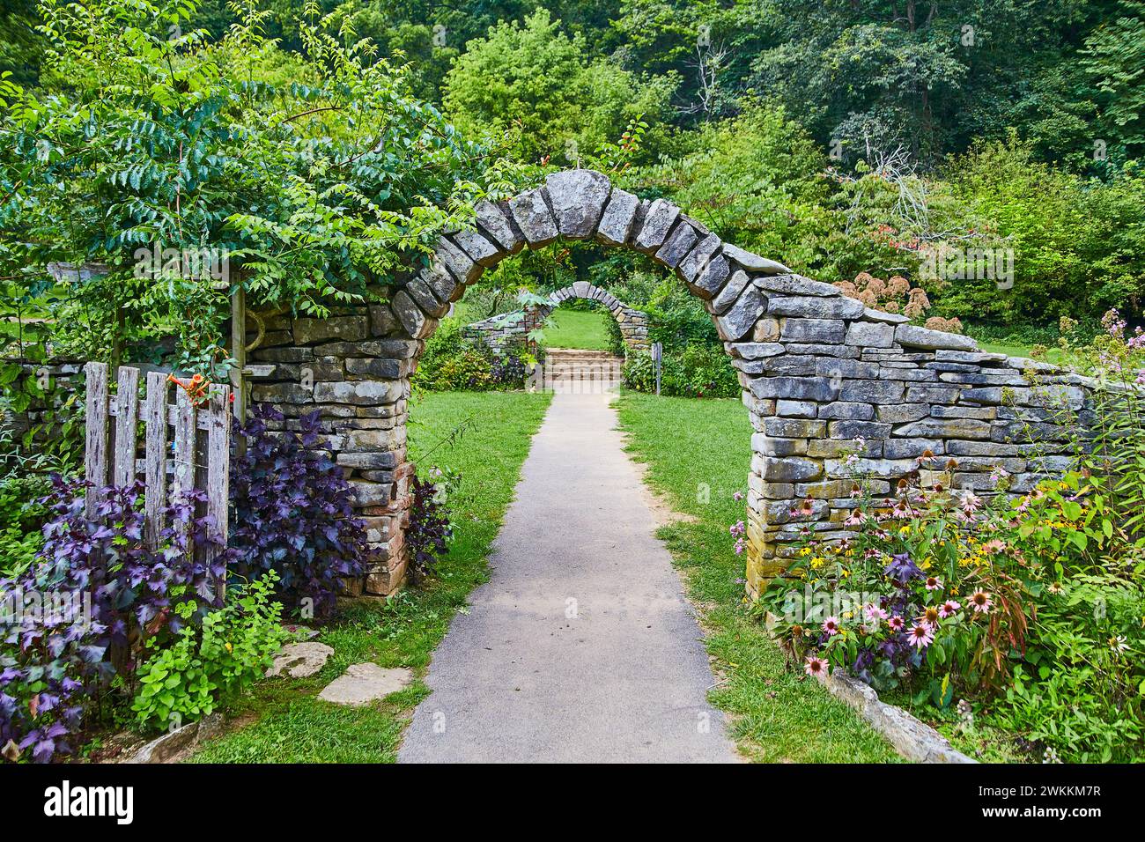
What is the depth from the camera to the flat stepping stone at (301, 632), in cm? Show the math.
Edges: (283, 631), (317, 631)
True size across the line of sight: about 22.6 cm
Size in pixels = 317 - 283 = 34 px
Focal length: about 720 px
Depth = focal length * true size / size in pixels = 720 * 22.6 / 34 = 478.6 cm
